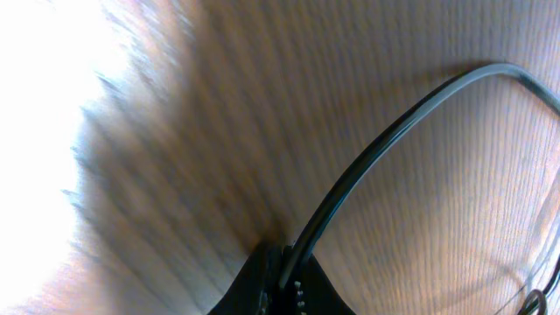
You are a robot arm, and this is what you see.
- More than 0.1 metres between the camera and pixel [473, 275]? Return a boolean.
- true
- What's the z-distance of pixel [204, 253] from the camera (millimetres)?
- 88 millimetres
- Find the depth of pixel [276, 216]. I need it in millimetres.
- 93 millimetres
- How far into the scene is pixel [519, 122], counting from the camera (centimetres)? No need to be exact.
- 13 centimetres
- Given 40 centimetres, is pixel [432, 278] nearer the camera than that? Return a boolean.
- true
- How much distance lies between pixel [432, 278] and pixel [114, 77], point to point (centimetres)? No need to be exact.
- 18 centimetres
